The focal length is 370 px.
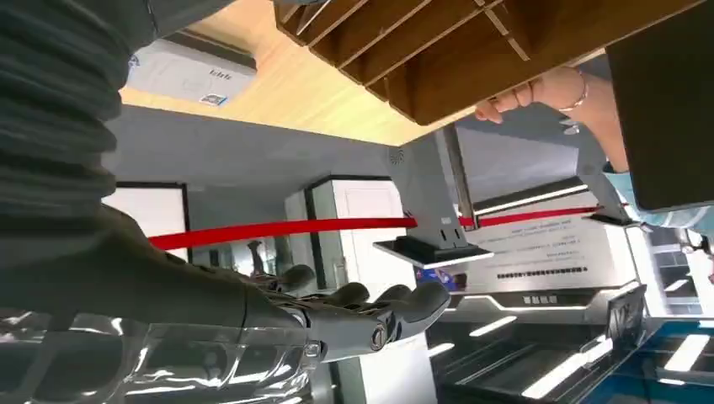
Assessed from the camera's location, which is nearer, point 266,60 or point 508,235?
point 266,60

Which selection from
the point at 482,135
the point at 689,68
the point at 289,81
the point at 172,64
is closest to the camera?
the point at 689,68

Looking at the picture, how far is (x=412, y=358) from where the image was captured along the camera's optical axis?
3.67m

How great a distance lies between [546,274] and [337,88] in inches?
263.95

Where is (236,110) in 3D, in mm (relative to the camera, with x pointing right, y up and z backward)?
(-170, 133, -512)

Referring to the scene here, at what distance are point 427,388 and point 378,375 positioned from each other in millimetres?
674

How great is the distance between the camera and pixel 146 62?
13.09 inches

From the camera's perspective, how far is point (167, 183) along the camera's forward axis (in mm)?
3064

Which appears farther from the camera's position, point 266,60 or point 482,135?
point 482,135

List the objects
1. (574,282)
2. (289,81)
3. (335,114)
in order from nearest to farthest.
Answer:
(289,81) → (335,114) → (574,282)

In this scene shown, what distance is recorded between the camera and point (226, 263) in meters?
3.44

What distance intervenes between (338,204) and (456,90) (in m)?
2.97

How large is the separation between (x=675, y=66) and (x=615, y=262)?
21.679 ft

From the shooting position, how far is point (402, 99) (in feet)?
0.98

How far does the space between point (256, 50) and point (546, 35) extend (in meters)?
0.28

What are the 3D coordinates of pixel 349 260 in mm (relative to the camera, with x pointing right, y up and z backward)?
(-72, -483, -3166)

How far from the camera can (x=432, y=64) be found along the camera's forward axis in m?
0.29

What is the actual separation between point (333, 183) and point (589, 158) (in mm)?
2175

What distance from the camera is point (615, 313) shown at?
3.93 metres

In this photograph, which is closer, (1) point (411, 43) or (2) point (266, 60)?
(1) point (411, 43)

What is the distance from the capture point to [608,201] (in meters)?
2.92

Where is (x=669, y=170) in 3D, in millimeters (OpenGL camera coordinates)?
(180, 20, -207)

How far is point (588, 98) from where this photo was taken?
1.885 ft
